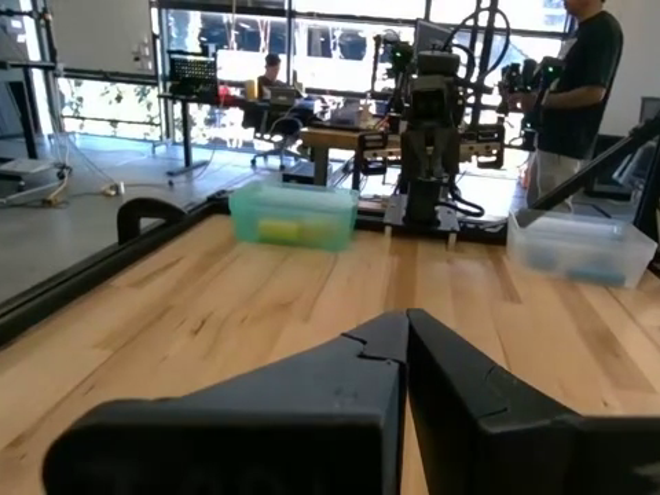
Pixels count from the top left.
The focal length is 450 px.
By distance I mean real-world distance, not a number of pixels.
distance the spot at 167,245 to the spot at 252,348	29 cm
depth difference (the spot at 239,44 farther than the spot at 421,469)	409 cm
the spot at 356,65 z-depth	427 cm
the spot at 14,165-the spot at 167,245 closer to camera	the spot at 167,245
